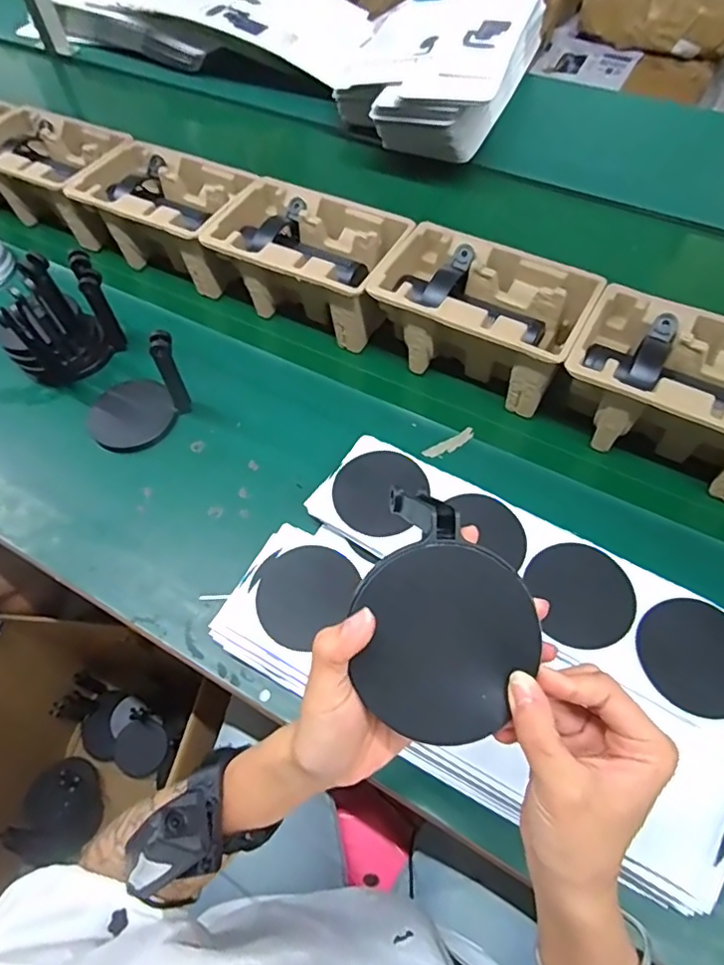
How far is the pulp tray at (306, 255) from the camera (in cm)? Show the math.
Opposite edges: (202, 244), (373, 301)
Actual span: about 23.0 cm
Span in pixels = sqrt((373 - 202)^2 + (301 - 244)^2) = 180 px
Focal length: about 560 px
Distance = focal length * actual span / span in pixels = 560 * 23.0 / 180 = 71.6 cm
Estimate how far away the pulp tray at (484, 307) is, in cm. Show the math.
Opposite edges: (372, 270), (570, 351)
Actual span: about 24.8 cm
Span in pixels = sqrt((570 - 372)^2 + (351 - 270)^2) = 214 px
Distance = focal length * actual span / span in pixels = 560 * 24.8 / 214 = 64.9 cm
